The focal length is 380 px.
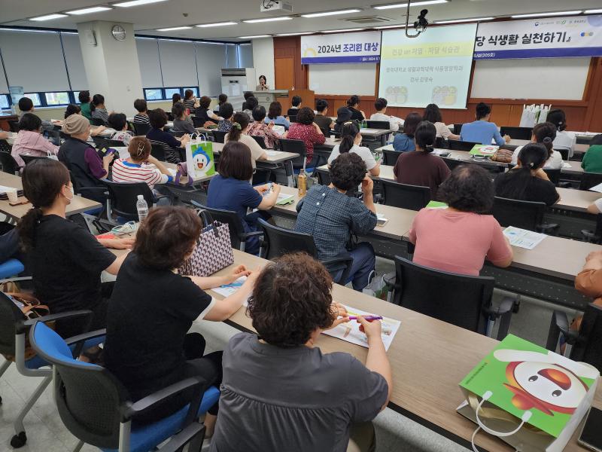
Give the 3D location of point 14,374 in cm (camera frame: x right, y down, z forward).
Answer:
(-180, 93, 242)

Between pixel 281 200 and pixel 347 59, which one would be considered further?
pixel 347 59

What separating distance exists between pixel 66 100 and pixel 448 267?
12428 millimetres

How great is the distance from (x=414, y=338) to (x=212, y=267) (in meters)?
1.11

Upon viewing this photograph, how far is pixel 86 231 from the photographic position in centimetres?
185

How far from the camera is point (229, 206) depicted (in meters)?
3.06

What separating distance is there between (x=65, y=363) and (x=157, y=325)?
0.98ft

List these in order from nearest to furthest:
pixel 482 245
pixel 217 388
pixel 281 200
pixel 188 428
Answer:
pixel 188 428 < pixel 217 388 < pixel 482 245 < pixel 281 200

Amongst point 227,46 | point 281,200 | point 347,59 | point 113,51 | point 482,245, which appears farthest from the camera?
point 227,46

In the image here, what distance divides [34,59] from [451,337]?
12677 mm

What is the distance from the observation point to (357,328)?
164 centimetres

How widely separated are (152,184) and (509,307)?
3.12m

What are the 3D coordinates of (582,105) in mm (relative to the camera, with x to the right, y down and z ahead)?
(6516, -2783, 8906)

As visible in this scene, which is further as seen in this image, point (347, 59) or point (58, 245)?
point (347, 59)

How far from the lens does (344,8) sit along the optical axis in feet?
25.7

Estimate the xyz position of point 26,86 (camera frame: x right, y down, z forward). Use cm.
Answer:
(-729, -371, 1021)

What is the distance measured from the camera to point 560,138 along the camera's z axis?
18.6ft

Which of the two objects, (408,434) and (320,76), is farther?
(320,76)

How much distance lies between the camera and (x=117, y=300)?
1.42m

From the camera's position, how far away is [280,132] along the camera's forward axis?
21.3 ft

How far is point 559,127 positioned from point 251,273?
566 cm

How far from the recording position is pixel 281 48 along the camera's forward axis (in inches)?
534

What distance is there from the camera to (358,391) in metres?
1.03
